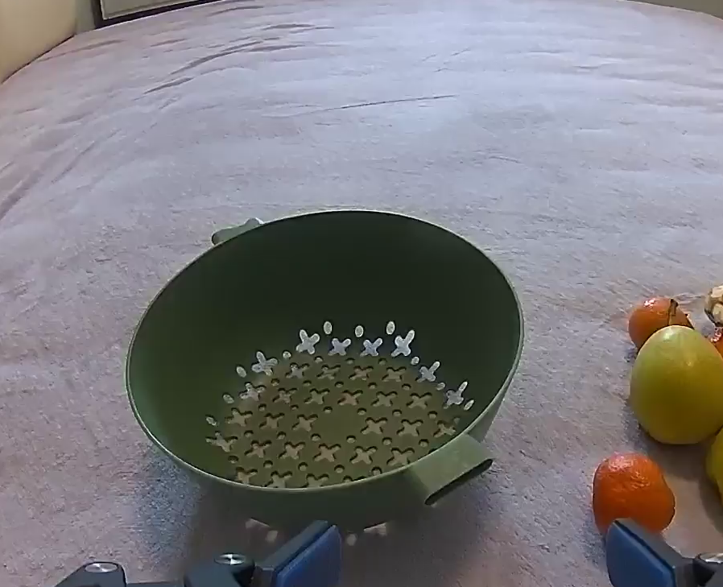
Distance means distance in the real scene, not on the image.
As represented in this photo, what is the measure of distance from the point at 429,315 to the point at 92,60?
47.66 inches

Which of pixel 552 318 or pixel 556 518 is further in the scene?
pixel 552 318

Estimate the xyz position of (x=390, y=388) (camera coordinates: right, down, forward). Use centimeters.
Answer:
(1.7, 5.7, 36.0)

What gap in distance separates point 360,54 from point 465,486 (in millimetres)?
829

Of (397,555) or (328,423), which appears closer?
(397,555)

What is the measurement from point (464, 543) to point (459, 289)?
0.458 feet

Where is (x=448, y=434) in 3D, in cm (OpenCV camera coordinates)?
(4.8, 7.9, 32.9)

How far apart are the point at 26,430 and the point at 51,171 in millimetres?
468

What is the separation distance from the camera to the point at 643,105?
2.421 feet

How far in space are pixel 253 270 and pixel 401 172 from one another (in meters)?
0.267

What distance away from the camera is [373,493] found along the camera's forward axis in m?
0.225

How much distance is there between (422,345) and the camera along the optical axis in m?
0.371

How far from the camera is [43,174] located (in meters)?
0.709

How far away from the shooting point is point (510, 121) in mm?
683

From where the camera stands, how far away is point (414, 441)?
326mm

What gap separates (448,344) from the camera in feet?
1.161

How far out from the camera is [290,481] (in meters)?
0.317

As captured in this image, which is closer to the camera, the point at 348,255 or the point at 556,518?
the point at 556,518

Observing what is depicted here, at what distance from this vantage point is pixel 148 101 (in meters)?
0.874

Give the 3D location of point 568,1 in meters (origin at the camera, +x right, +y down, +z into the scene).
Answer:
(0.490, -0.777, 1.363)

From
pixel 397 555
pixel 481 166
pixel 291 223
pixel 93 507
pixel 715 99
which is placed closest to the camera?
pixel 397 555

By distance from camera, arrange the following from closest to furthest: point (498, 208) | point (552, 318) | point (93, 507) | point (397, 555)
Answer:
point (397, 555) → point (93, 507) → point (552, 318) → point (498, 208)

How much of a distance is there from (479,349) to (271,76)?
0.709 meters
